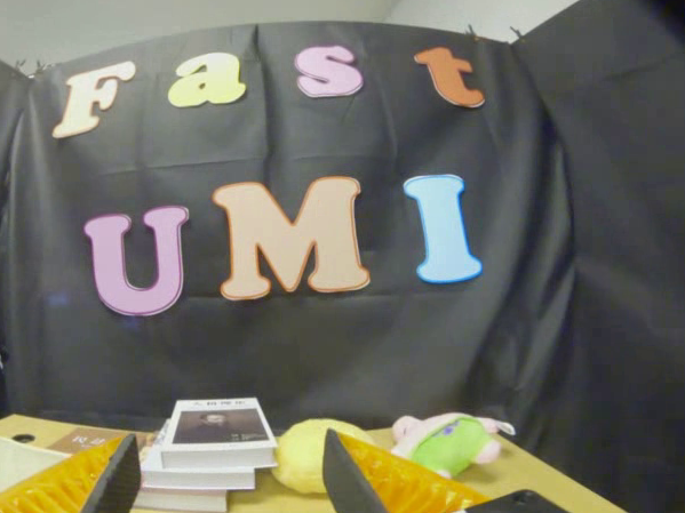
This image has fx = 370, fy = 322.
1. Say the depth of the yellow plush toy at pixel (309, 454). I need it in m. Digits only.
0.467
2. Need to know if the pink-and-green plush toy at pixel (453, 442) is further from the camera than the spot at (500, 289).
no
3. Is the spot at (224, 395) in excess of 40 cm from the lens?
yes
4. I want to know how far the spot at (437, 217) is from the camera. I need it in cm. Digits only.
97.8
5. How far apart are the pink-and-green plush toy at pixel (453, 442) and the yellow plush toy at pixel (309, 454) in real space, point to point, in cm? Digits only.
21.5
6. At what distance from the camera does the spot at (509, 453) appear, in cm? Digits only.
57.0
